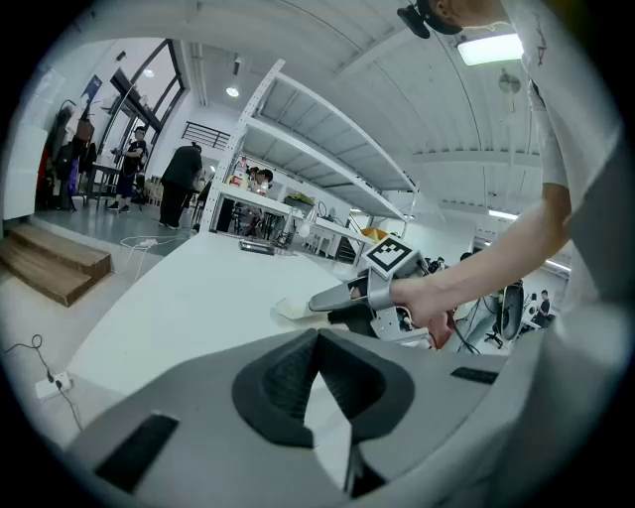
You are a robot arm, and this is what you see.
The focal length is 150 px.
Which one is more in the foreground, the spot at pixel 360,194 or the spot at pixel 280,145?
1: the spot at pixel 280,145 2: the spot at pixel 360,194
1
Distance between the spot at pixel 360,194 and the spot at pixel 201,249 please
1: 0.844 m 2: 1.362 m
2
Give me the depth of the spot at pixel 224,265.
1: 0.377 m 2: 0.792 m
1
